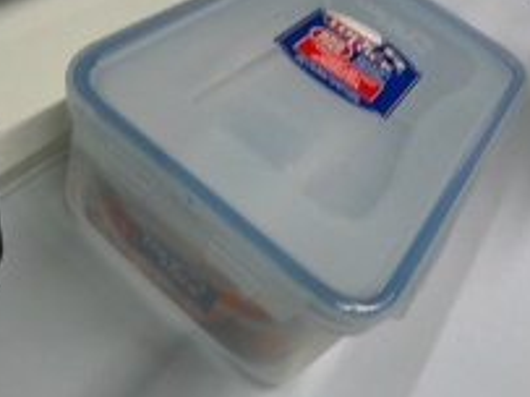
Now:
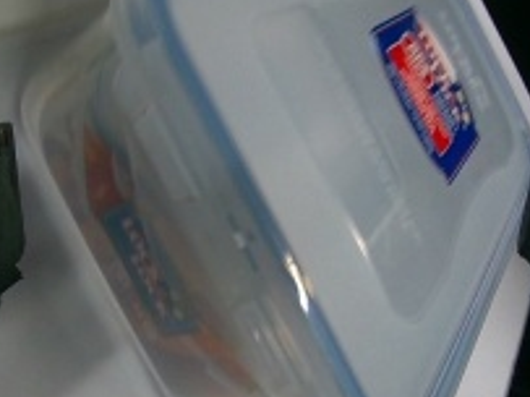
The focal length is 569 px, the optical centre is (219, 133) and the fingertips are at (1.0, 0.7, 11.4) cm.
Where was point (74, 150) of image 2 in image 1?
[100, 208]
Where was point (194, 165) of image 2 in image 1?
[139, 172]
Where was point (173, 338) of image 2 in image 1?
[211, 309]
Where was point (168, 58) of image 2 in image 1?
[100, 117]
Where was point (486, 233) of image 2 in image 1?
[450, 145]
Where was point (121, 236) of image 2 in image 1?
[148, 251]
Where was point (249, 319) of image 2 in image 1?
[215, 256]
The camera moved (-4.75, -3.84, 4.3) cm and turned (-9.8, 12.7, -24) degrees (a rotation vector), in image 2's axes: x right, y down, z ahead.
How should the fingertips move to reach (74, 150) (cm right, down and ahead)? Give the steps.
Same point in image 1: (100, 208)
Lens distortion: small
With the camera's turn undone = (100, 208) rotated by (9.8, -12.7, 24) degrees = (-38, 28)
Parallax in y = 28 - 150 = -122 px
Pixels from centre = 28 - 133 = -105 px
Depth = (focal length * move down - pixels from centre * move ahead) / parallax = (569 * (-3.84) - (-105) * 4.3) / (-122) = (-2184.96 - (-451.5)) / (-122) = -1733.46 / (-122) = 14.2 cm
Right of the camera = (x - centre x) * depth / focal length = (74 - 219) * 14.2 / 569 = -3.6 cm
Down from the camera = (y - centre y) * depth / focal length = (150 - 133) * 14.2 / 569 = 0.4 cm
Offset = (right, down, depth) - fingertips = (-3.6, 0.4, 14.2) - (1.0, 0.7, 11.4) = (-4.6, -0.3, 2.8) cm
Is that point where the fingertips would close? no
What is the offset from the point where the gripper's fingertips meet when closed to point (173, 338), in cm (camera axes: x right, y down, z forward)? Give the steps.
Same point in image 1: (211, 309)
Lens distortion: small
With the camera's turn undone = (211, 309) rotated by (9.8, -12.7, 24) degrees = (36, 169)
Parallax in y = 169 - 338 = -169 px
Pixels from centre = 169 - 133 = 36 px
Depth = (focal length * move down - pixels from centre * move ahead) / parallax = (569 * (-3.84) - 36 * 4.3) / (-169) = (-2184.96 - 154.8) / (-169) = -2339.76 / (-169) = 13.8 cm
Right of the camera = (x - centre x) * depth / focal length = (173 - 219) * 13.8 / 569 = -1.1 cm
Down from the camera = (y - centre y) * depth / focal length = (338 - 133) * 13.8 / 569 = 5.0 cm
Offset = (right, down, depth) - fingertips = (-1.1, 5.0, 13.8) - (1.0, 0.7, 11.4) = (-2.1, 4.3, 2.4) cm
Is that point where the fingertips would close? no
